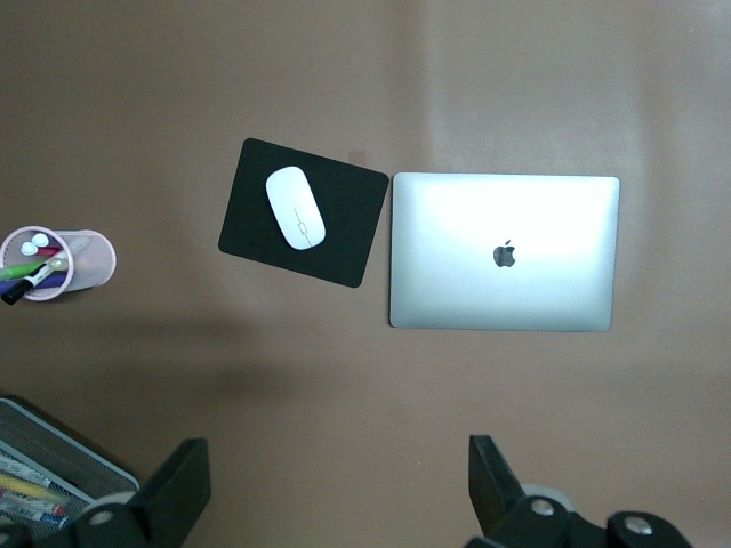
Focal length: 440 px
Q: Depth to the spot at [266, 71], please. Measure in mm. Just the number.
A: 595
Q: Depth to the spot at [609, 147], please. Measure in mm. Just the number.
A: 587
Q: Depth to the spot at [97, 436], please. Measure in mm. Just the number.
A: 652
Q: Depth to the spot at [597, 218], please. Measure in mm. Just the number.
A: 589
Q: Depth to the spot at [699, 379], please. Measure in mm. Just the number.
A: 612
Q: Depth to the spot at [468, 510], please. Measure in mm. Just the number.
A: 642
